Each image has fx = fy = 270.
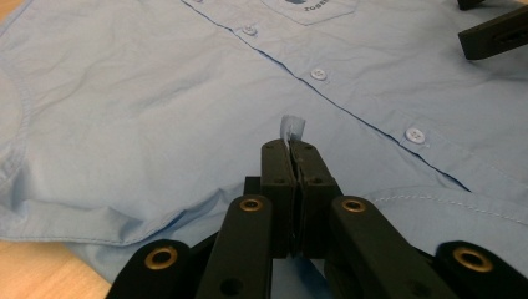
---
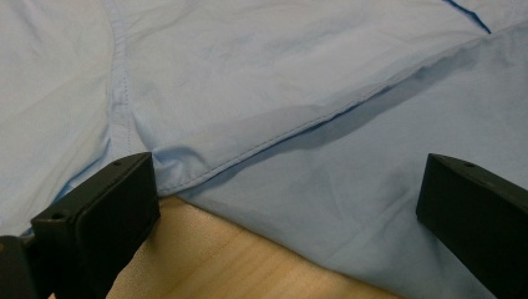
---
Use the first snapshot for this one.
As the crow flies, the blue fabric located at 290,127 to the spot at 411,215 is 71 millimetres.
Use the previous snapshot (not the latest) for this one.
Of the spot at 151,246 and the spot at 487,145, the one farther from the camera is the spot at 487,145.
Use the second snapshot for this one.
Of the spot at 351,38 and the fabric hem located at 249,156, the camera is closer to the fabric hem located at 249,156.
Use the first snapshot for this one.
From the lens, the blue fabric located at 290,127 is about 145 millimetres away.
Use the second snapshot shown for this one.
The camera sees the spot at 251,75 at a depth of 121 millimetres.
